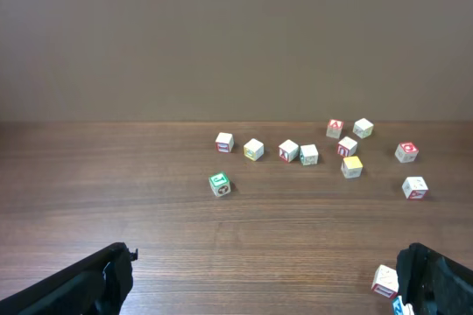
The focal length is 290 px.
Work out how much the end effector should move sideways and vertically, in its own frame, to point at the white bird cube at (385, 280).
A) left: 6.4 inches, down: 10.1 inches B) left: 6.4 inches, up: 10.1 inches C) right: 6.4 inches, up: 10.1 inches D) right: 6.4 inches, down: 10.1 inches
D)
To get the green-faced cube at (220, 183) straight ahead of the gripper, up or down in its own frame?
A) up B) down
B)
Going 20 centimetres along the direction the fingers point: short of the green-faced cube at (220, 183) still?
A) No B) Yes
B)
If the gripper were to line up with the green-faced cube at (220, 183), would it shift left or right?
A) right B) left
B)
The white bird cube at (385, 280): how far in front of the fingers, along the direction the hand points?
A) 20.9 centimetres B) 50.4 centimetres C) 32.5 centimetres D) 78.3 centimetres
A)
